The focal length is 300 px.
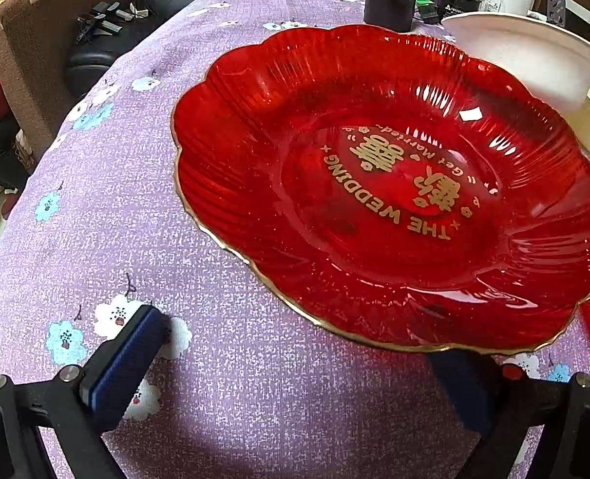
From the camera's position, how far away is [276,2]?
0.297 m

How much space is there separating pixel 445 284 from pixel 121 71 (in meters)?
0.287

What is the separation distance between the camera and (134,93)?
0.177 meters

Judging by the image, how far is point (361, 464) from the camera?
0.086m

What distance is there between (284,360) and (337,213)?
0.069 m

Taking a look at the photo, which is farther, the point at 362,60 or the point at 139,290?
the point at 362,60

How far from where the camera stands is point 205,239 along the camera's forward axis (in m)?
0.131

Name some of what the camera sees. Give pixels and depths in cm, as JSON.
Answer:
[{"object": "dark jar", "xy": [390, 5], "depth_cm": 23.6}, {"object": "large red plate", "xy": [390, 194], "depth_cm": 14.2}]

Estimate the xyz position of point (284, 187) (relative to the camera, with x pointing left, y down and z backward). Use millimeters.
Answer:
(5, -25, -141)

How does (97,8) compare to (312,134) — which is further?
(97,8)

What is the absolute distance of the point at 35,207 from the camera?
133 mm

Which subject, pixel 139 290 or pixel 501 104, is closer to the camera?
pixel 139 290

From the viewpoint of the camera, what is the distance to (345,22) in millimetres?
266

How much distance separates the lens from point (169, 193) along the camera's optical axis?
141 millimetres

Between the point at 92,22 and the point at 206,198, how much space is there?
133.1 centimetres

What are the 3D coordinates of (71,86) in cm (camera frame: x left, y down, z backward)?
(93.0, -61.6, -85.7)

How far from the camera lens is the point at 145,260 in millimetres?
123

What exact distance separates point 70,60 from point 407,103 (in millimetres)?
1289
